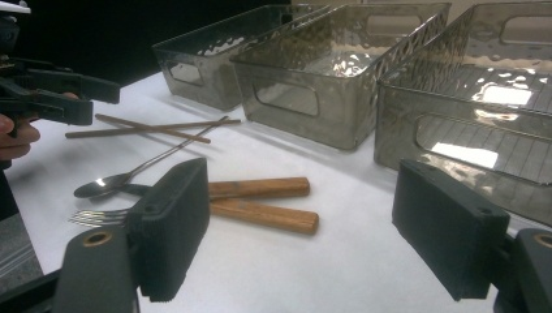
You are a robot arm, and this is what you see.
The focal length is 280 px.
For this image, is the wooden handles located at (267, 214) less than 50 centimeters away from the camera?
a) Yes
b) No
a
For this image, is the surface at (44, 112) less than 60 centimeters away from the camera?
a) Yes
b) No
a
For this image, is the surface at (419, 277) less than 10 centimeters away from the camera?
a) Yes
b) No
b
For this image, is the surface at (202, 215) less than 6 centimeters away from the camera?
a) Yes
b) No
b
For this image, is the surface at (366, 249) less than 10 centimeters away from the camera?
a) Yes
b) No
b
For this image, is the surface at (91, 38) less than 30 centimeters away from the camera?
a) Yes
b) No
b
